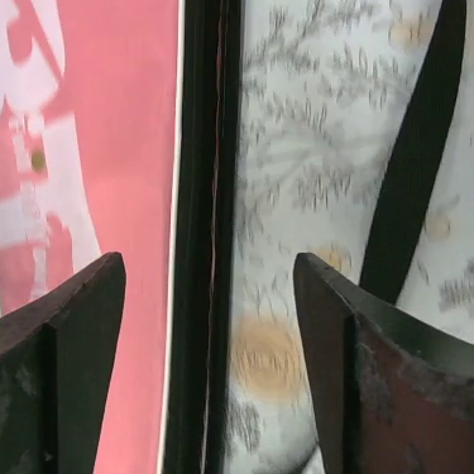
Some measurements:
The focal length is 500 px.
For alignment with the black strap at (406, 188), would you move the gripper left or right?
right
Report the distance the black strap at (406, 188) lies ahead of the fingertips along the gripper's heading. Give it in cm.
4.8
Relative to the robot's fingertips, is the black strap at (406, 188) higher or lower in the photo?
higher
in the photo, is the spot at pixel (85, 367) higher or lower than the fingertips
lower
